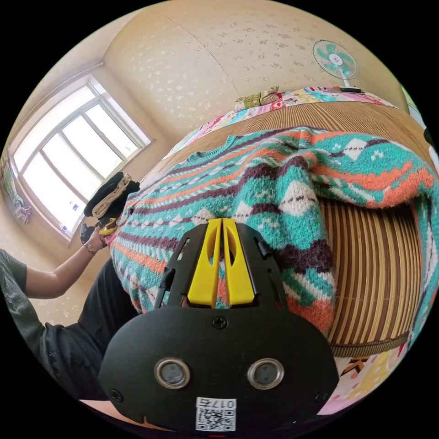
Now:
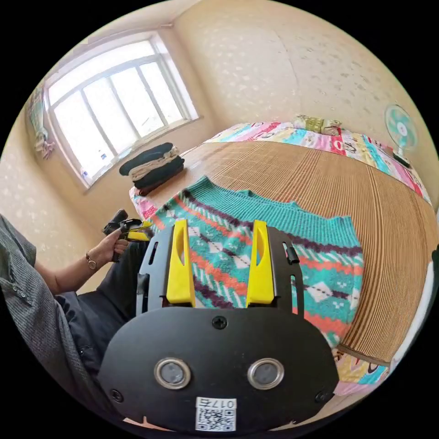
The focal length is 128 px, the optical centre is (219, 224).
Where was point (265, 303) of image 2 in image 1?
on the gripper
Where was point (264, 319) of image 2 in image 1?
on the gripper
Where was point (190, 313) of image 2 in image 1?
on the gripper
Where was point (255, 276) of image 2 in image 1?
moved
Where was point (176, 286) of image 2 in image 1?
moved
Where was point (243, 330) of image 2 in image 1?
on the gripper
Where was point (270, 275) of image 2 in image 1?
moved
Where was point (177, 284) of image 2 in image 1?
moved
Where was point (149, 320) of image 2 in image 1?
on the gripper
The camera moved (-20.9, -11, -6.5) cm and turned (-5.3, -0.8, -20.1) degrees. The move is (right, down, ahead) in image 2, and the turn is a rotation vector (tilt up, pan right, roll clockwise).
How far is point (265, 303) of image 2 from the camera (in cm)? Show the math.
In image 1: it moves with the camera, so can't triangulate
Estimated depth: about 5.8 cm
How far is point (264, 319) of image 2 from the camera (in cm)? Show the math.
In image 1: it moves with the camera, so can't triangulate
Estimated depth: about 4.4 cm
